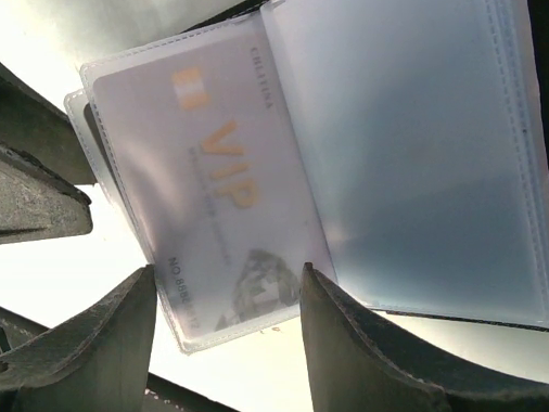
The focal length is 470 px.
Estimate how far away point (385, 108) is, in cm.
12.0
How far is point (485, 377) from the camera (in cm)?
6.7
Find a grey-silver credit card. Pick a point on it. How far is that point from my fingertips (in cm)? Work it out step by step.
Where the fingertips would meet: at (227, 277), depth ~ 14.9 cm
Grey-silver credit card: at (189, 104), depth ~ 13.6 cm
Ahead = object depth - fingertip depth = 13.6 - 14.9 = -1.3 cm
Right of the fingertips ~ -1.1 cm
Down from the fingertips ~ -5.2 cm
Straight-line distance = sqrt(ahead**2 + right**2 + down**2) = sqrt((-1.3)**2 + (-1.1)**2 + (-5.2)**2) = 5.5 cm
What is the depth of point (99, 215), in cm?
25.4
